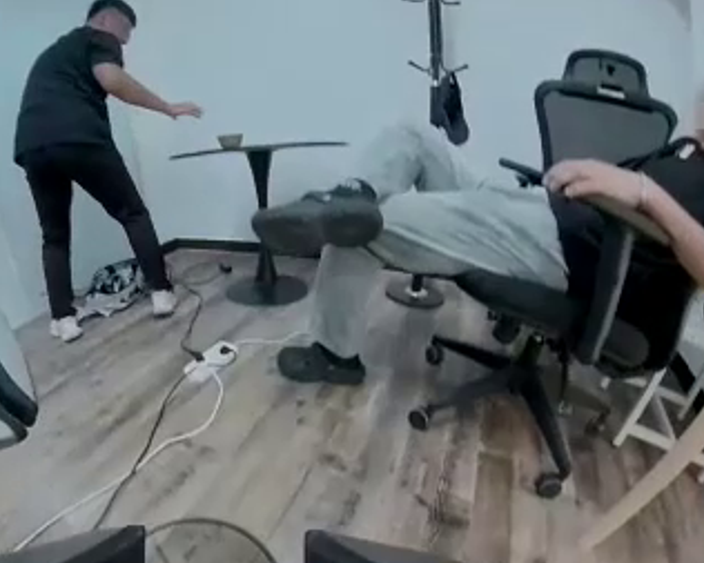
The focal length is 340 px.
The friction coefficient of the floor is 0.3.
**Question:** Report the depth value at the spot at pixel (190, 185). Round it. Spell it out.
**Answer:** two hundred thirty-four centimetres

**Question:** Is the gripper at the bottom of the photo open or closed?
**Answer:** Open

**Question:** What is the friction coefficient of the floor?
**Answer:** The floor's friction coefficient is 0.3.

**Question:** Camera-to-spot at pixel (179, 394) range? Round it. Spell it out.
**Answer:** ninety-four centimetres

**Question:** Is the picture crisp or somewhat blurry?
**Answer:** Somewhat blurry

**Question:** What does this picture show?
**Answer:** A person in dark clothes stands reaching over a small table with a bowl-like item on it, while another person sits cross-legged in a black office chair on a wood-look floor.

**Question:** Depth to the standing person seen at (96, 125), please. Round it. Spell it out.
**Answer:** one hundred eleven centimetres

